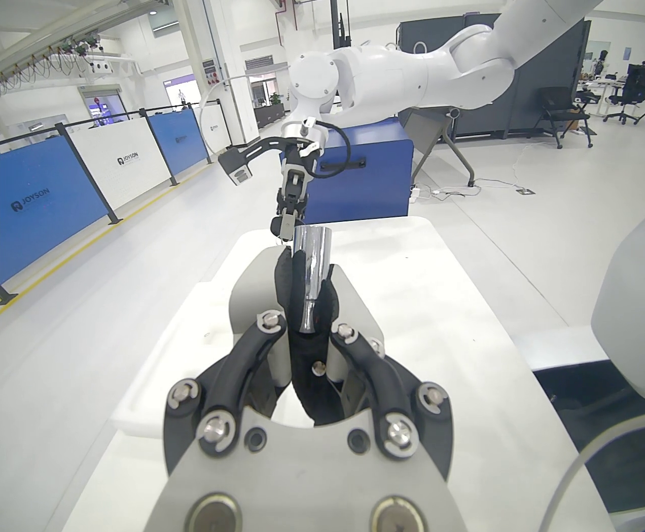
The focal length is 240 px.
I need the actual distance from the spot at pixel (533,275) to the lock at pixel (311,251), not the on-screen one. Answer in feet. Answer: 5.7 feet
Say whether the lock at pixel (311,251) sits closer to the lens than the spot at pixel (55,434) does. True or false? Answer: true
The spot at pixel (272,115) is how far from the spot at pixel (132,319)? Answer in feet. Answer: 23.4 feet
Tell me the distance from the viewpoint to the spot at pixel (272,115). Answer in feet. Answer: 22.4 feet
From the camera, how far is the spot at pixel (96,244)? Answer in feet. Answer: 7.9 feet
What distance separates the spot at pixel (132,319) from the camera? Answer in feet. Answer: 4.6 feet
i need the depth for the spot at pixel (476,146)
Answer in feet. Answer: 11.9 feet
